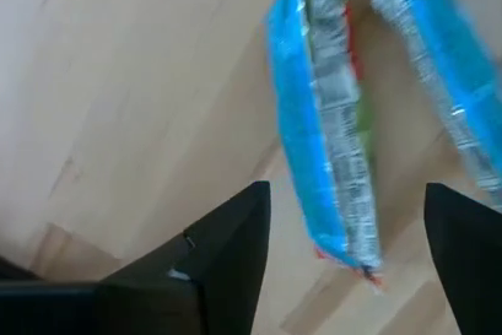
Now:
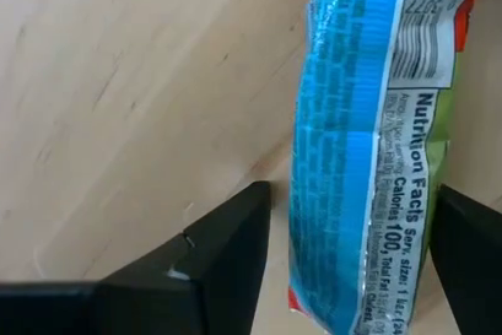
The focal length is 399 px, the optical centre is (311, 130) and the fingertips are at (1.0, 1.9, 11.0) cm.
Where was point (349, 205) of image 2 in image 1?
[321, 176]
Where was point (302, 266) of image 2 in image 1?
[309, 219]
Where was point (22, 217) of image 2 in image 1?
[123, 212]
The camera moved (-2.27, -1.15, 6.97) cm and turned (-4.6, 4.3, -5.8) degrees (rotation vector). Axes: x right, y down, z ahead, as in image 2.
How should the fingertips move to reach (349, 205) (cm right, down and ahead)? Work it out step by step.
Same point in image 1: (321, 176)
Lens distortion: small
With the camera's turn undone = (321, 176) rotated by (4.6, -4.3, 5.8) degrees = (288, 143)
Shift in y = 143 − 205 = -62 px
Pixels from centre = 143 − 130 = 13 px
Depth = (focal length × move down − pixels from centre × move ahead) ÷ shift = (399 × (-1.15) − 13 × 6.97) ÷ (-62) = (-458.85 − 90.61) ÷ (-62) = -549.46 ÷ (-62) = 8.9 cm
Right of the camera = (x − centre x) × depth ÷ focal length = (349 − 311) × 8.9 ÷ 399 = 0.8 cm
Down from the camera = (y − centre y) × depth ÷ focal length = (205 − 130) × 8.9 ÷ 399 = 1.7 cm
Offset = (right, down, depth) − fingertips = (0.8, 1.7, 8.9) − (1.0, 1.9, 11.0) = (-0.2, -0.2, -2.1) cm
If I closed now, would that point be between the fingertips? yes
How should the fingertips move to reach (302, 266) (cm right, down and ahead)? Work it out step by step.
Same point in image 1: (309, 219)
Lens distortion: small
With the camera's turn undone = (309, 219) rotated by (4.6, -4.3, 5.8) degrees = (272, 184)
Shift in y = 184 − 266 = -82 px
Pixels from centre = 184 − 130 = 54 px
Depth = (focal length × move down − pixels from centre × move ahead) ÷ shift = (399 × (-1.15) − 54 × 6.97) ÷ (-82) = (-458.85 − 376.38) ÷ (-82) = -835.23 ÷ (-82) = 10.2 cm
Right of the camera = (x − centre x) × depth ÷ focal length = (302 − 311) × 10.2 ÷ 399 = -0.2 cm
Down from the camera = (y − centre y) × depth ÷ focal length = (266 − 130) × 10.2 ÷ 399 = 3.5 cm
Offset = (right, down, depth) − fingertips = (-0.2, 3.5, 10.2) − (1.0, 1.9, 11.0) = (-1.2, 1.6, -0.8) cm
If I closed now, would that point be between the fingertips? maybe
